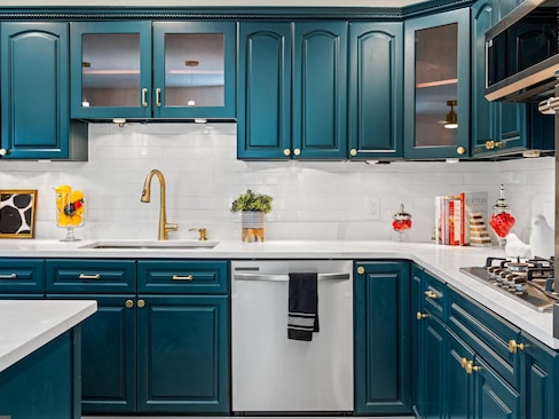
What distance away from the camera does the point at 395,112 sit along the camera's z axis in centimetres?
321

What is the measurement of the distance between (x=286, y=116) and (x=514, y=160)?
4.36ft

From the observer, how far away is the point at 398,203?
3.56 meters

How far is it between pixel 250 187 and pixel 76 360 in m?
2.08

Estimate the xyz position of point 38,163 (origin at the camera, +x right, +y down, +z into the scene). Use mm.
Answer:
(-1549, -299, 3666)

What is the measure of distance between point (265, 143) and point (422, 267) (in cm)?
115

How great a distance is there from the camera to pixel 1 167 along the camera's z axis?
370 cm

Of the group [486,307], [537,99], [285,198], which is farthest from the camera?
[285,198]

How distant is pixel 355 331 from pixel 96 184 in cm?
189

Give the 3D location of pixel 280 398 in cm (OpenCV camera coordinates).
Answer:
(0, 101, 302)

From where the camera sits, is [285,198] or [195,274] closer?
[195,274]

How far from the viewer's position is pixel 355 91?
10.6 feet

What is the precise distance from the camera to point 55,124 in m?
3.35

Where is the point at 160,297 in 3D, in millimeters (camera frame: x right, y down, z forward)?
(-629, 465, 3023)

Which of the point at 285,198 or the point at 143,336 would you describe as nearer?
the point at 143,336

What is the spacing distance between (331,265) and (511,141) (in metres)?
1.12

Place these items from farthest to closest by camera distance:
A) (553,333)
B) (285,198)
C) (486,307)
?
(285,198) → (486,307) → (553,333)

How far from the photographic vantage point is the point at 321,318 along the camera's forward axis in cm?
299

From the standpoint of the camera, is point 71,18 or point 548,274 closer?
point 548,274

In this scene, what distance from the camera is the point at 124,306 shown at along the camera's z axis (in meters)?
3.03

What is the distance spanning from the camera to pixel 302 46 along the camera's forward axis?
3.24 m

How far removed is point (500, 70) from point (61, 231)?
2.85 m

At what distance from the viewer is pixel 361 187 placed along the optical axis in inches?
141
